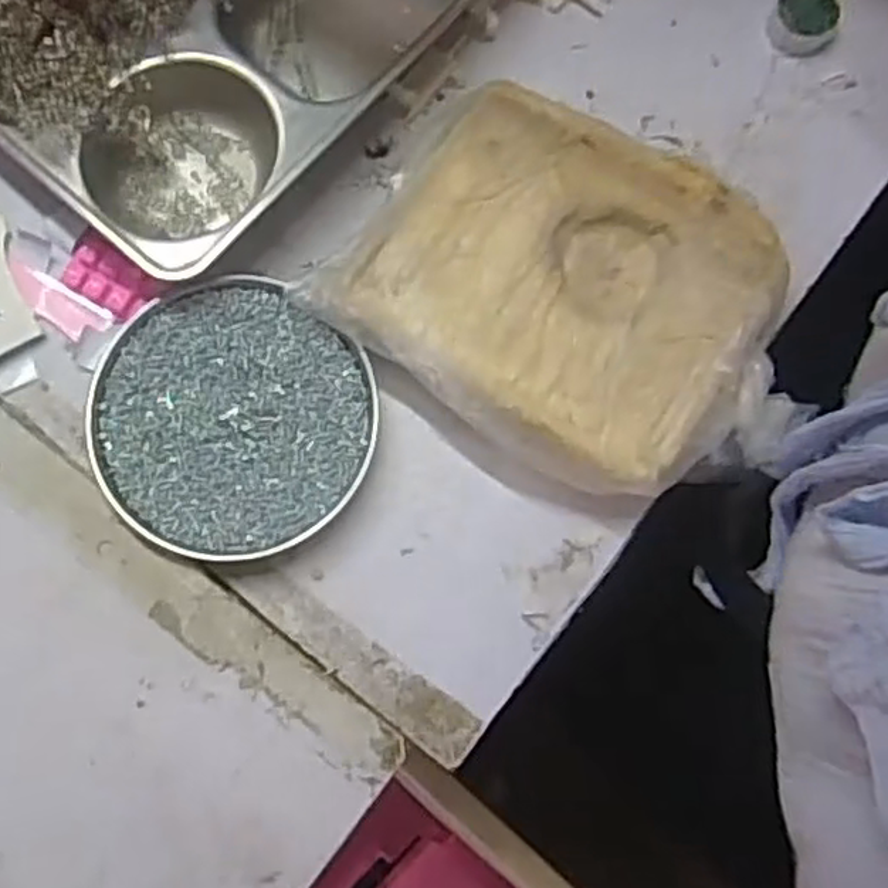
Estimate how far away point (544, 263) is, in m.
0.43
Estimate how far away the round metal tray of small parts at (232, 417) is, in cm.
44.5
